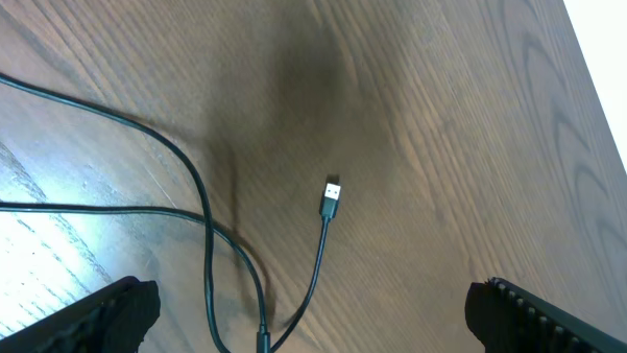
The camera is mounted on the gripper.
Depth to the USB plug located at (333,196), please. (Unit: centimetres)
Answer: Around 29.8 centimetres.
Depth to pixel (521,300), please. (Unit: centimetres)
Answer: Around 7.5 centimetres.
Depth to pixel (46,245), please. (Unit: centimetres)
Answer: Around 22.3 centimetres.
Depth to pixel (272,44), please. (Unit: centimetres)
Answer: Around 28.3 centimetres.
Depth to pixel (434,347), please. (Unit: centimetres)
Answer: Around 37.3 centimetres.
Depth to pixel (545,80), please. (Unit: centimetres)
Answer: Around 43.9 centimetres.
